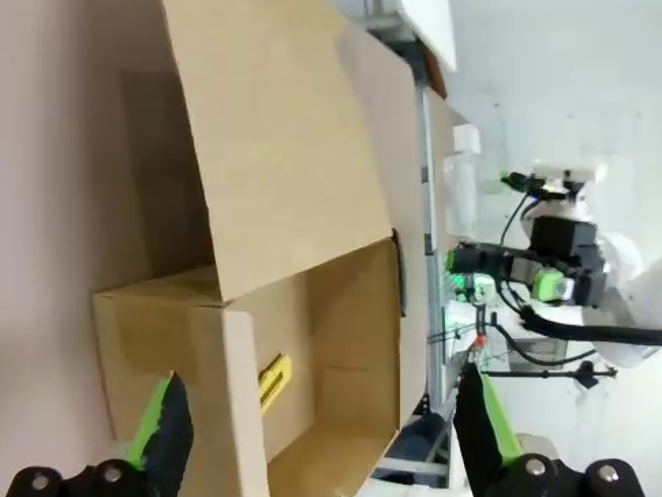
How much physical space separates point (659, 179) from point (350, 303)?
3.08 metres

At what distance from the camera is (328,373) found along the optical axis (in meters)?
0.45

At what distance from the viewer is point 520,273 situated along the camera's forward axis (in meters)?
0.46

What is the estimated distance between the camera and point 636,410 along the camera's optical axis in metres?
2.94

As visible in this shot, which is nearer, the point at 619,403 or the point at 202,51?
the point at 202,51

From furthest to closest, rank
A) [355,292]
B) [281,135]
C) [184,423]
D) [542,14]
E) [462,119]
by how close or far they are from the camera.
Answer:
[542,14] → [462,119] → [355,292] → [281,135] → [184,423]

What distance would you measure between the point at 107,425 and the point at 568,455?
150.24 inches

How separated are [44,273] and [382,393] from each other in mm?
315

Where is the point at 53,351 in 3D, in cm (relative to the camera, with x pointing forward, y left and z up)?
(21.1, 13.4, -5.1)

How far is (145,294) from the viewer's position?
8.84 inches

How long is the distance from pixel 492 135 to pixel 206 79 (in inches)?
122.60

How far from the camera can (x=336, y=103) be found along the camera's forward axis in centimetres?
35.0

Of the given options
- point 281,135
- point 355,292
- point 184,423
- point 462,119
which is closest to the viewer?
point 184,423

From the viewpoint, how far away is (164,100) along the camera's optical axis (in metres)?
0.29

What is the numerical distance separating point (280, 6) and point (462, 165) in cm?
161.8

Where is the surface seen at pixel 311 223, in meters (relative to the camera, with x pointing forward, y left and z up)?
(0.279, 0.011, 0.014)

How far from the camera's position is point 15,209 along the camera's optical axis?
193 millimetres

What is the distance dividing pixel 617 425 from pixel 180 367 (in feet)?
12.30

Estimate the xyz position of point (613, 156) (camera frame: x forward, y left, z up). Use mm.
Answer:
(2752, -1802, 566)

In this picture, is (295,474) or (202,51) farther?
(295,474)

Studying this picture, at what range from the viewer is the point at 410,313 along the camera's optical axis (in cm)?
77.8

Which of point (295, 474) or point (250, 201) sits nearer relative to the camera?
point (250, 201)

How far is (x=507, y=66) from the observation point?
2.90 meters
